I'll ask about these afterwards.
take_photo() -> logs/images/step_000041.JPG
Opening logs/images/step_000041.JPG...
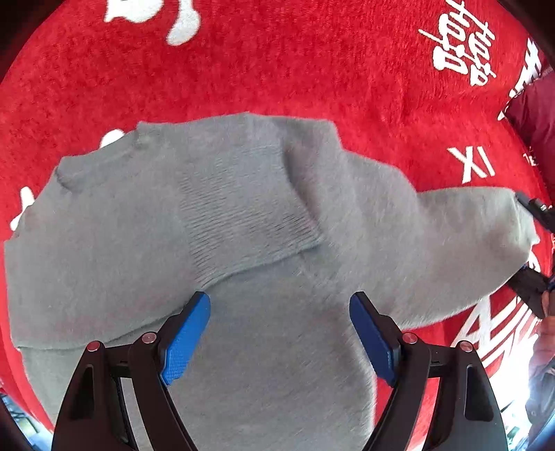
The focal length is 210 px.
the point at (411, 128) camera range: 35.6 cm
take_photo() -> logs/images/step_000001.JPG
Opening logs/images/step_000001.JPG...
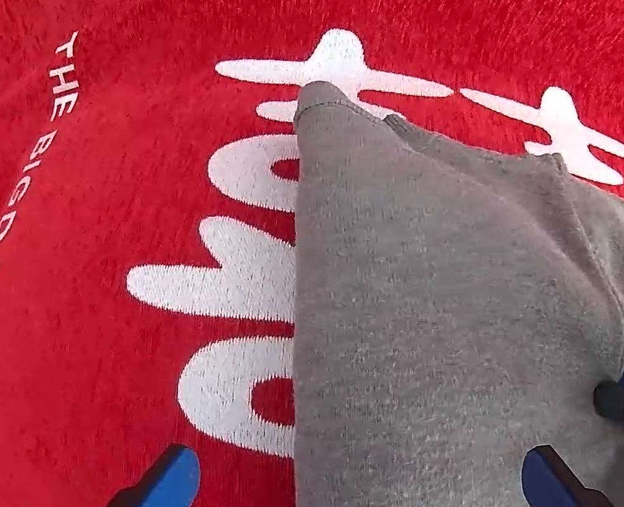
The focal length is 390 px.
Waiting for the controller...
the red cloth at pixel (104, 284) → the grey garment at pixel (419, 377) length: 19.4 cm
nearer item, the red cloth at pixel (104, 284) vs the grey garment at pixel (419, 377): the grey garment
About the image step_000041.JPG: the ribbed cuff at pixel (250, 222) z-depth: 20.7 cm
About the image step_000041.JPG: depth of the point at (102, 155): 21.2 cm
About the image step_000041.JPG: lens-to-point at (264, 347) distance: 18.0 cm
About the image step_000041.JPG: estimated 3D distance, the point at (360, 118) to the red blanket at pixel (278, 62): 18.4 cm
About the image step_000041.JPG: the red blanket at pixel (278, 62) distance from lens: 26.6 cm
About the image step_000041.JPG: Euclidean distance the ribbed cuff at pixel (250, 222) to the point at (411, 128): 41.3 cm
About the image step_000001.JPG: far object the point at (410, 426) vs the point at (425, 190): the point at (425, 190)
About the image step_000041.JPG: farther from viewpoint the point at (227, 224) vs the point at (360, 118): the point at (360, 118)
